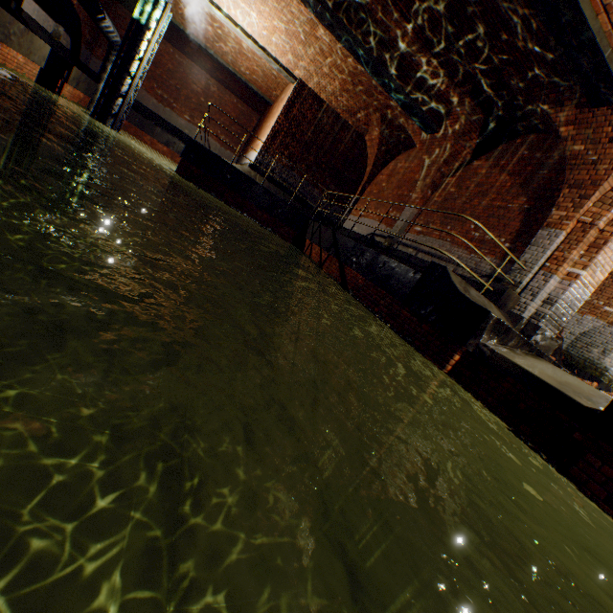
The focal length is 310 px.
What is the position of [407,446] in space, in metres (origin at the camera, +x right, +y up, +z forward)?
(1.62, -2.25, 4.91)

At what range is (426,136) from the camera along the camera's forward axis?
1023 centimetres

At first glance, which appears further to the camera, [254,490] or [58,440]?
[254,490]

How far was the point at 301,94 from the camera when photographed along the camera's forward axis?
41.1 ft

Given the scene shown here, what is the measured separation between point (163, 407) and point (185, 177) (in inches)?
306

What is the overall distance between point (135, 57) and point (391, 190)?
1037cm

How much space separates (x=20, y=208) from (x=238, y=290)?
7.57m

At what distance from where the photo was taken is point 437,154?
1000 centimetres

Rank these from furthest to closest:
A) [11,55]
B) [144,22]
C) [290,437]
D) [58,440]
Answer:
[144,22] > [11,55] > [290,437] > [58,440]

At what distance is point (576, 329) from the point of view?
9883mm

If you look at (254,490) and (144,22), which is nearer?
(254,490)

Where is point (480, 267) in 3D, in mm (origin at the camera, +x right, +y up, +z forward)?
(4340, 968, 7652)

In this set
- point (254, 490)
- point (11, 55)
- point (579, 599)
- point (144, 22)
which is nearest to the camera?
point (579, 599)

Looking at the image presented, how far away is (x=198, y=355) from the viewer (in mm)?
8766

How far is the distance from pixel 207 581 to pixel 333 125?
15.0m

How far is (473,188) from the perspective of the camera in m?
8.98

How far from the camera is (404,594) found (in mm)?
4047

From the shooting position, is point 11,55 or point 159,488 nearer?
point 159,488

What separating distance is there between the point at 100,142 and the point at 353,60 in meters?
9.33

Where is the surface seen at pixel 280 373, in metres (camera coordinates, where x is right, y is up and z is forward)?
(-0.76, -1.91, 8.79)

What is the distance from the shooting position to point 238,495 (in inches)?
210

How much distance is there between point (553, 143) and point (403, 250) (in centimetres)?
449

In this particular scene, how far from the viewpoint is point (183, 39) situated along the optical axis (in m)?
17.1
